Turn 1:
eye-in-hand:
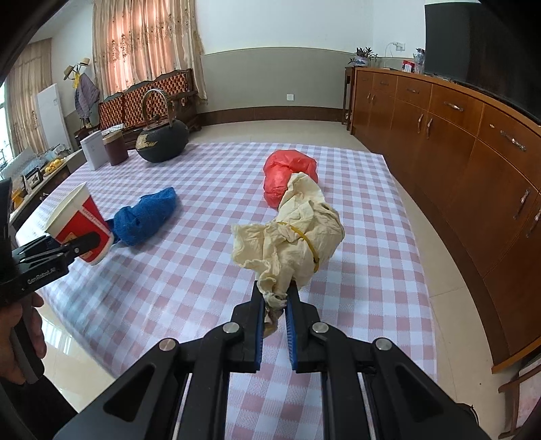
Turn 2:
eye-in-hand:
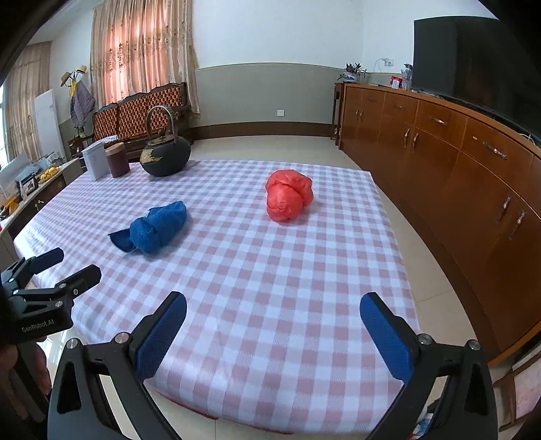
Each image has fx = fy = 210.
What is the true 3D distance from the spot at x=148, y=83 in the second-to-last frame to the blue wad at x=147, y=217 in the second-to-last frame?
~2796 millimeters
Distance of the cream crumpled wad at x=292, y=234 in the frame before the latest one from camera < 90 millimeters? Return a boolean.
false
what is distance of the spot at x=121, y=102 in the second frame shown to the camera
~1798 millimeters
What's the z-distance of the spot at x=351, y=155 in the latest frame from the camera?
~1824 millimeters
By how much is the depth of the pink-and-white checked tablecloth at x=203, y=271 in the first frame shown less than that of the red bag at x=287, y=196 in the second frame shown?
100 millimeters
